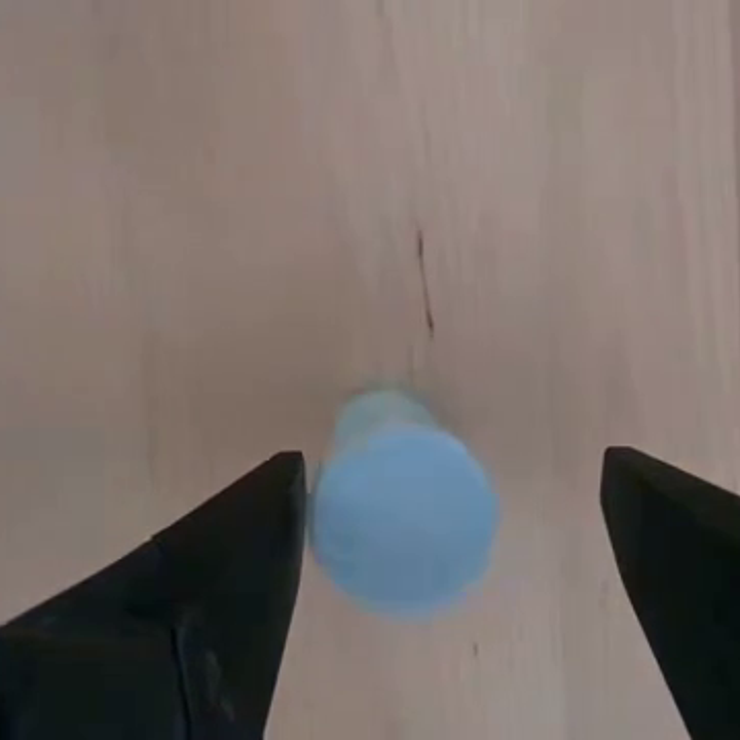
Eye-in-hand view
required lateral move for the small pale bluish-green medicine bottle at x=401, y=521 = left
